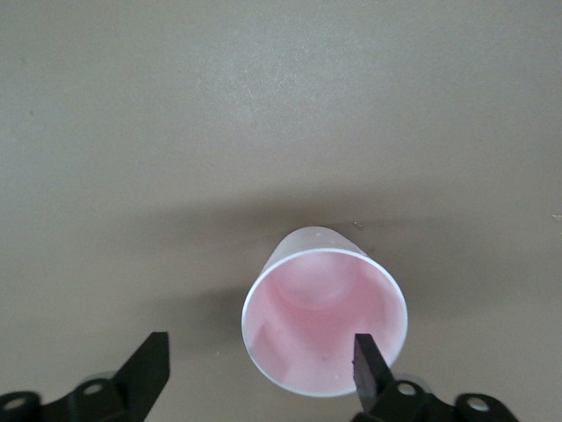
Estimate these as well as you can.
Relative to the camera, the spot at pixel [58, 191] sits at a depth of 228 mm.
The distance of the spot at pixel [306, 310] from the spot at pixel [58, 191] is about 187 mm.
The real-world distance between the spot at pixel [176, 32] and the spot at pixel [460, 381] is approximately 315 mm.
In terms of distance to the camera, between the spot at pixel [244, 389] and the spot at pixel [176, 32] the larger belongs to the spot at pixel [244, 389].
